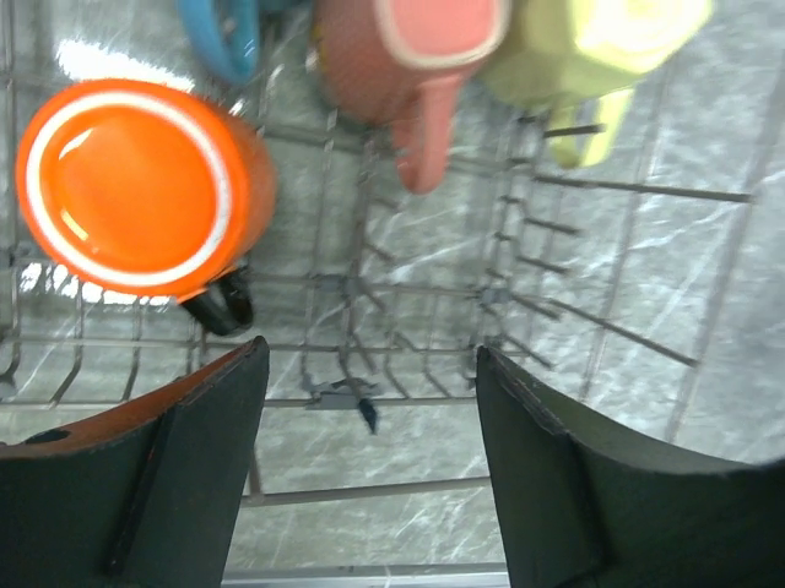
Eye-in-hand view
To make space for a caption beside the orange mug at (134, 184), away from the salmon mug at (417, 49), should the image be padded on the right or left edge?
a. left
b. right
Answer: a
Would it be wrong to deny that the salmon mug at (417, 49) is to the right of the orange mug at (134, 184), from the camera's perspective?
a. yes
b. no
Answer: a
